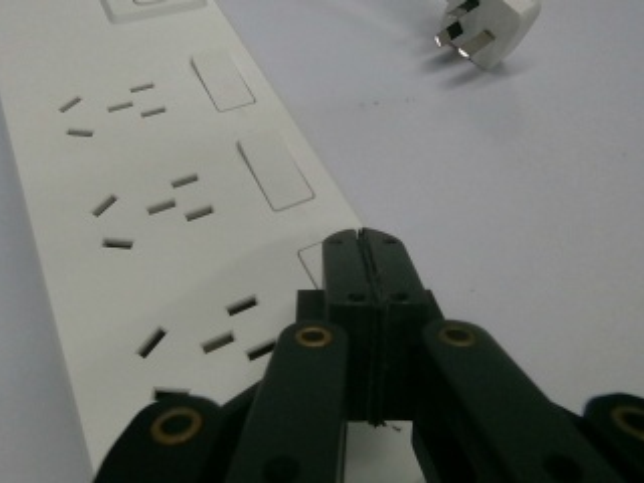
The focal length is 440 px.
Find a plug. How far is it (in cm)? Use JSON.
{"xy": [488, 25], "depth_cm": 19.3}
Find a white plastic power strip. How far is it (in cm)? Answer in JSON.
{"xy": [184, 200], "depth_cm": 12.7}
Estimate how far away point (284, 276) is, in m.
0.12
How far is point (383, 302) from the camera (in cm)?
7.9
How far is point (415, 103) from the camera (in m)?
0.19
